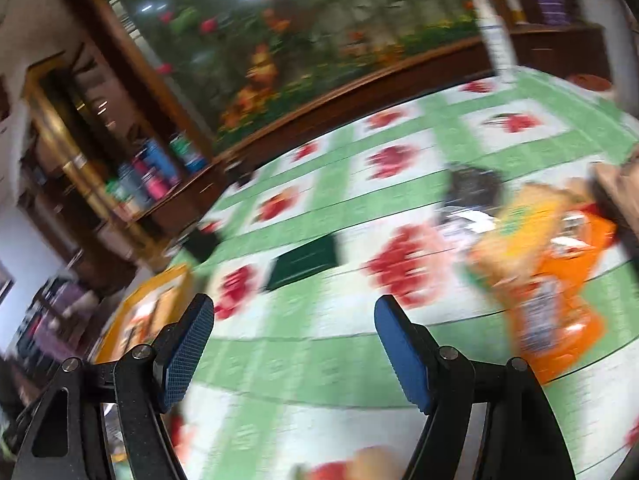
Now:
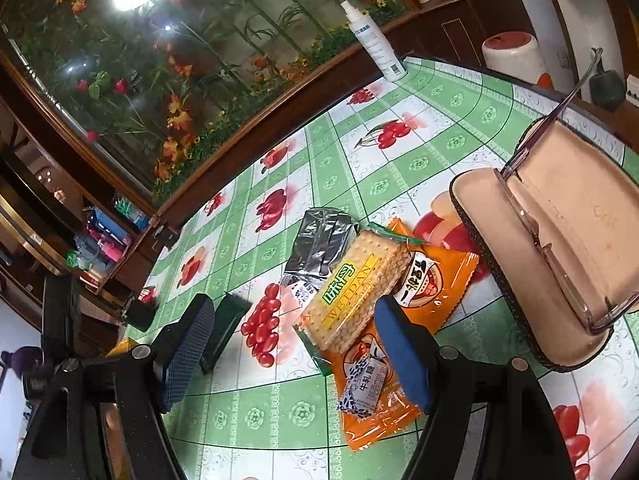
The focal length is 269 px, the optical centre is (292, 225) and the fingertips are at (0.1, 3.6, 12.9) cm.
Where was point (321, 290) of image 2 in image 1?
[493, 228]
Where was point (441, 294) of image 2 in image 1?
[590, 251]
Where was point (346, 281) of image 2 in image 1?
[523, 220]
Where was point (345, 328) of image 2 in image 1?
[529, 261]
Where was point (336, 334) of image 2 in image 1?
[519, 265]
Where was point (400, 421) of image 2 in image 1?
[575, 356]
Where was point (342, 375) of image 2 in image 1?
[519, 312]
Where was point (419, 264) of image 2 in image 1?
[573, 221]
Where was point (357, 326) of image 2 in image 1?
[534, 263]
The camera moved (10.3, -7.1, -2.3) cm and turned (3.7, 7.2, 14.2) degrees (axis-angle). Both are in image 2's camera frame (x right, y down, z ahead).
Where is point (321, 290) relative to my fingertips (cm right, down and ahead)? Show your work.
Match in image 1: (493, 228)
Lens distortion: too large to triangulate
Estimated depth: about 20.0 cm
Right of the camera: about 2.2 cm
Down from the camera: about 5.0 cm
Offset = (right, down, depth) - fingertips = (2.2, 5.0, 20.0) - (0.1, 3.6, 12.9) = (2.1, 1.4, 7.1) cm
Between the fingers? no
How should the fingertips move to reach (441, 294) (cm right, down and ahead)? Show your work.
Match in image 1: (590, 251)
Lens distortion: too large to triangulate
Estimated depth: about 15.0 cm
Right of the camera: about 9.5 cm
Down from the camera: about 4.4 cm
Offset = (right, down, depth) - fingertips = (9.5, 4.4, 15.0) - (0.1, 3.6, 12.9) = (9.4, 0.8, 2.1) cm
Between the fingers? no
